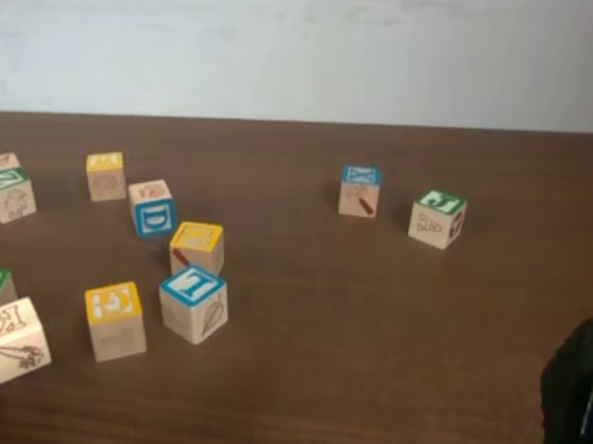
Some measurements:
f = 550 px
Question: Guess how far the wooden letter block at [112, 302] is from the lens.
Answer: Looking through the camera, the wooden letter block at [112, 302] is about 0.329 meters away.

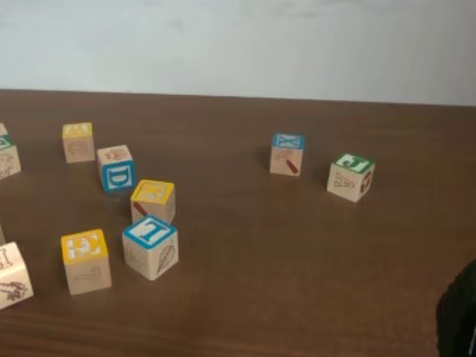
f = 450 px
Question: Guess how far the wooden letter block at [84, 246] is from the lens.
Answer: Looking through the camera, the wooden letter block at [84, 246] is about 0.329 meters away.

